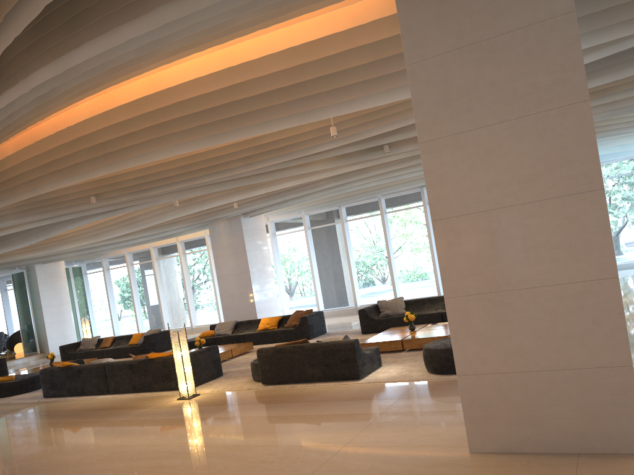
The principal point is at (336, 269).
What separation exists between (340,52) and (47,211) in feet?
24.2

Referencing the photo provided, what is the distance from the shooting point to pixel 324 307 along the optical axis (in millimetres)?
18343

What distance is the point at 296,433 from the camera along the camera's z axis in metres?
5.69

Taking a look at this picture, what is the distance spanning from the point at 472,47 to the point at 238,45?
8.93ft

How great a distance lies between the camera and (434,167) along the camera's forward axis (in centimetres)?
432

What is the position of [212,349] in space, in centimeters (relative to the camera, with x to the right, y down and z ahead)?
(-218, 141, 970)

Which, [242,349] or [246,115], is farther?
[242,349]

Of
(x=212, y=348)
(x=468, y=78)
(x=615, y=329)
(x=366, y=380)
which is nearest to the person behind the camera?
(x=615, y=329)

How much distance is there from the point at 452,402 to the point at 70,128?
5881 millimetres

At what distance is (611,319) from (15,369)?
18968mm

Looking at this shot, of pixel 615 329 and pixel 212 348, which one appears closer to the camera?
pixel 615 329

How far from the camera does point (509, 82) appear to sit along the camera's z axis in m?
4.03

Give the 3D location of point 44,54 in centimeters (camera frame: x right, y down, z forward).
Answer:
(-229, -169, 433)

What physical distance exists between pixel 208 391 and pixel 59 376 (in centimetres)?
368

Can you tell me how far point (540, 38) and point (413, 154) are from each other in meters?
6.72

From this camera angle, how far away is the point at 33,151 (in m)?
7.61

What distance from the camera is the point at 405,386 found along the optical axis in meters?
6.94

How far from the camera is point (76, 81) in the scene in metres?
5.00

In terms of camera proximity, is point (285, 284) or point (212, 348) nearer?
point (212, 348)

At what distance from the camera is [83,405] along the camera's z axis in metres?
9.33

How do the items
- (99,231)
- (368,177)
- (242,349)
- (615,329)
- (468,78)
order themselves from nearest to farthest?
(615,329)
(468,78)
(242,349)
(368,177)
(99,231)

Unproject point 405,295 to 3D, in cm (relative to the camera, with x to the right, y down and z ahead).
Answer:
(215, 83, 1706)

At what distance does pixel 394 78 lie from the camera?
20.9ft
